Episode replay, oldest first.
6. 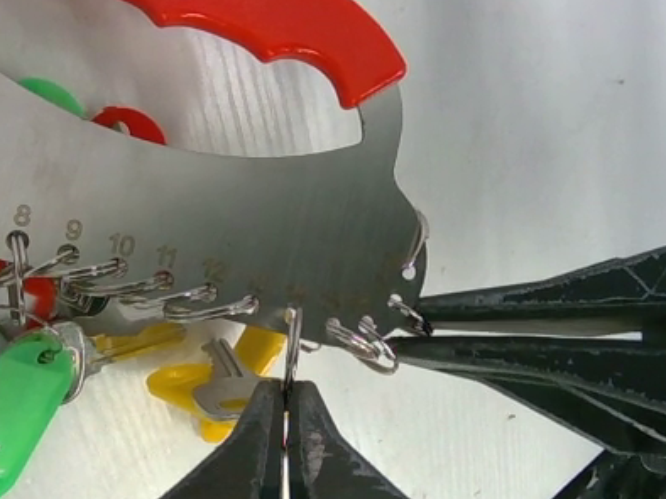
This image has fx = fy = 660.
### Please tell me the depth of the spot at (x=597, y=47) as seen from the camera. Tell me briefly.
It's 31.1 centimetres away.

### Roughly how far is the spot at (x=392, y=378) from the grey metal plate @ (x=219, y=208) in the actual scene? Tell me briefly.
roughly 13.4 centimetres

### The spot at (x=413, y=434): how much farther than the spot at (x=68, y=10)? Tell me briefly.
Looks like 11.0 centimetres.

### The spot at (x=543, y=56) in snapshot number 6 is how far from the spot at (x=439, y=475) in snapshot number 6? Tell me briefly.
About 18.3 centimetres, straight-line.

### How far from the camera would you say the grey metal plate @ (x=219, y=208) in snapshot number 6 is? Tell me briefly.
Depth: 14.3 centimetres.

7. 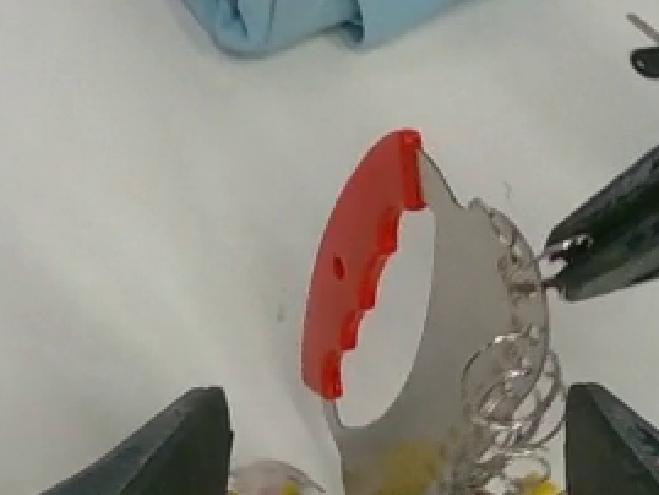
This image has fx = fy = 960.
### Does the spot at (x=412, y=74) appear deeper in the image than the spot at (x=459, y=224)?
Yes

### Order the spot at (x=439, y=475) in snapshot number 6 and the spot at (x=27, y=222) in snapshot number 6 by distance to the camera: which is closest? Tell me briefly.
The spot at (x=27, y=222) in snapshot number 6, I think.

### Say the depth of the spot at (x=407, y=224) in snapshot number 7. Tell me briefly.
It's 42.5 centimetres away.

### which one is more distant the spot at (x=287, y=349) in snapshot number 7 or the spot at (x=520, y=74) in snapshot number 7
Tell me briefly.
The spot at (x=520, y=74) in snapshot number 7, it's more distant.

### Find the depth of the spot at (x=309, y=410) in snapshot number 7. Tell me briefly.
Around 35.8 centimetres.

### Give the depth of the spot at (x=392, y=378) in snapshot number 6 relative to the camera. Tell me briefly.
It's about 25.4 centimetres away.

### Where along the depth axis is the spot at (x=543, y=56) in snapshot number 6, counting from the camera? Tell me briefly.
I'd estimate 28.5 centimetres.

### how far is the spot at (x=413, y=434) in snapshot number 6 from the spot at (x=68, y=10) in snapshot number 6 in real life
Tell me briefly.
~19.7 centimetres

